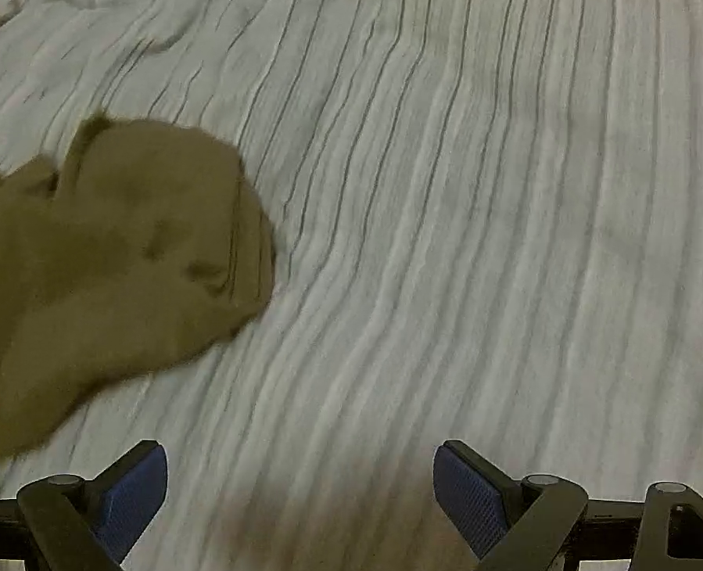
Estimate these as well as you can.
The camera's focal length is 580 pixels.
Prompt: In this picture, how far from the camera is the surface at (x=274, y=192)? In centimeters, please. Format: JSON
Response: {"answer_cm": 31.0}

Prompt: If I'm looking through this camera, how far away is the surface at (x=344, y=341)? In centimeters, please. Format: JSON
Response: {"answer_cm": 27.4}

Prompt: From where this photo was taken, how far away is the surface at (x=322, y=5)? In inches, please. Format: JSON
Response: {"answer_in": 13.4}

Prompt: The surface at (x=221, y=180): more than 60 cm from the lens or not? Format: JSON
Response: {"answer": false}

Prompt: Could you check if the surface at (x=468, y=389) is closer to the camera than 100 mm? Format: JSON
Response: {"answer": false}

